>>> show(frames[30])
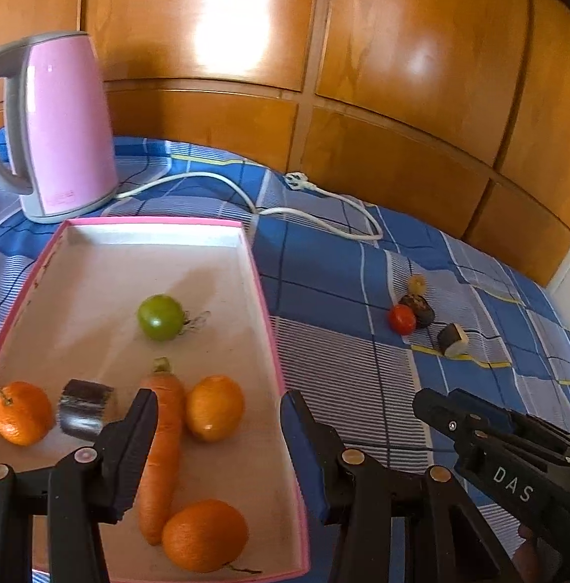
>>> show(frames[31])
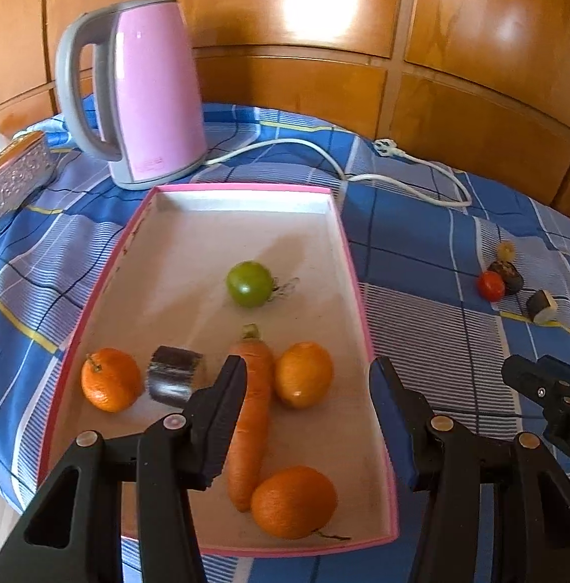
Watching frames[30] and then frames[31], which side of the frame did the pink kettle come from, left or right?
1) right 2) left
2)
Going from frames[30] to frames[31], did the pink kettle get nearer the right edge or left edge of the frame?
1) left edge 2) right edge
2)
